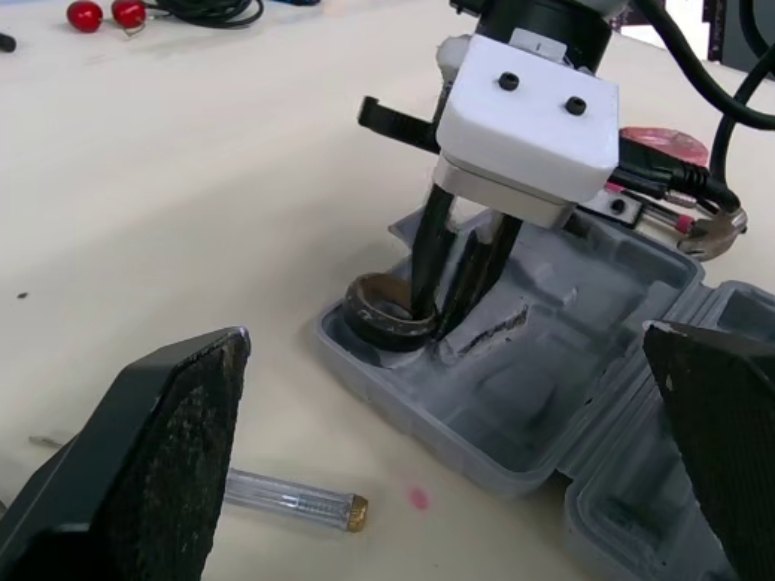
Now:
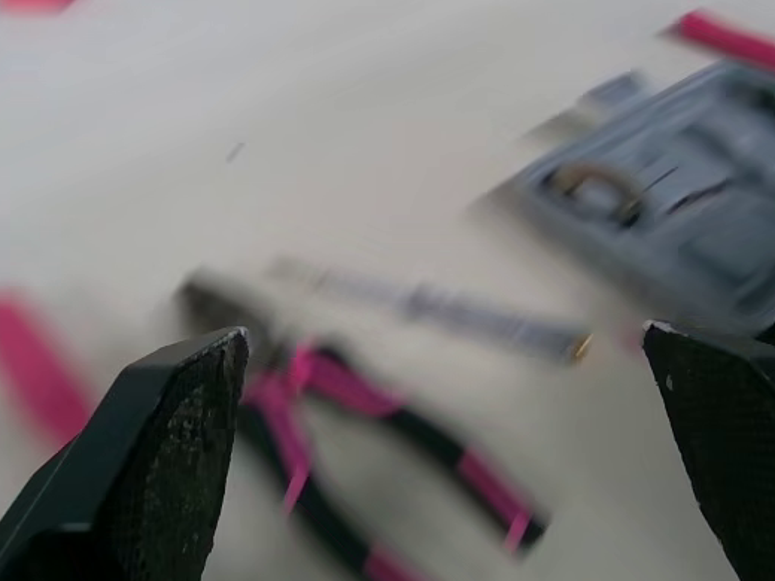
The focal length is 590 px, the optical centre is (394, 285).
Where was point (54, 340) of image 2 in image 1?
out of view
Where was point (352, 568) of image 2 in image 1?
out of view
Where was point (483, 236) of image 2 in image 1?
[278, 385]
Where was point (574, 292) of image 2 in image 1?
[364, 447]
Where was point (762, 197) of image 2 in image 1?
[557, 326]
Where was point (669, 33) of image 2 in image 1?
hidden
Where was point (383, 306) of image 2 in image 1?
hidden
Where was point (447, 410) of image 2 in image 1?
out of view
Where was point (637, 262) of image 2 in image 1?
[427, 410]
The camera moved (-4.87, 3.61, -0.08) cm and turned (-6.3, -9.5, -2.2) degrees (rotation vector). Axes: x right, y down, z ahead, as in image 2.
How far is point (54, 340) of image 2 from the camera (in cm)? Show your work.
In image 1: out of view, so can't triangulate
Estimated depth ≈ 20.8 cm
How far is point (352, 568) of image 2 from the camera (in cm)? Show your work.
In image 1: out of view, so can't triangulate
Estimated depth ≈ 15.8 cm
